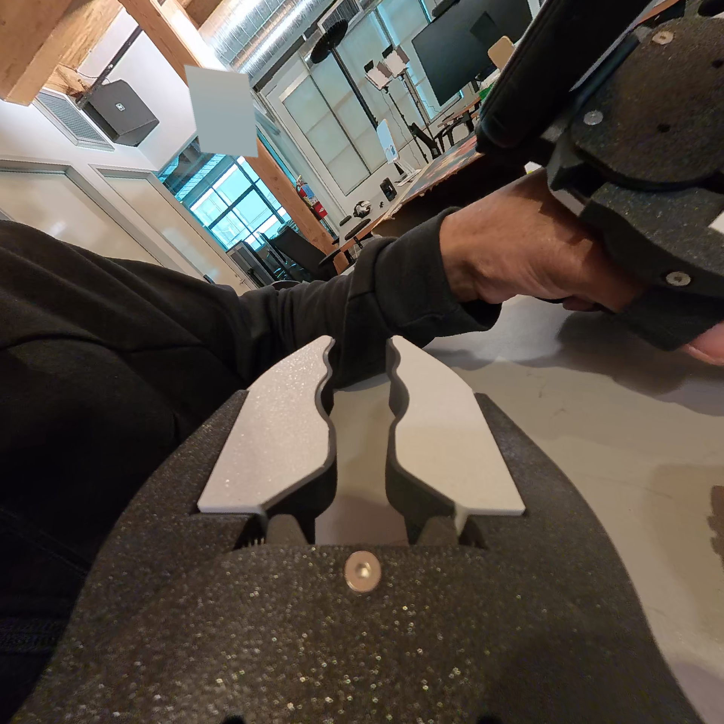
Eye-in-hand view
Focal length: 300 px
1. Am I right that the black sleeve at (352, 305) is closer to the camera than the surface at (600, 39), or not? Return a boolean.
false
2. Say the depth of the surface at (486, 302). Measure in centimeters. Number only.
20.0
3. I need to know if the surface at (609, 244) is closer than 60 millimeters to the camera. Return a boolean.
false
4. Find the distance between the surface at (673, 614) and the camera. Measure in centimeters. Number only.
9.5
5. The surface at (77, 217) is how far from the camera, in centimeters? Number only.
263.2
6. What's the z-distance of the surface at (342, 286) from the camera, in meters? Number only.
0.283
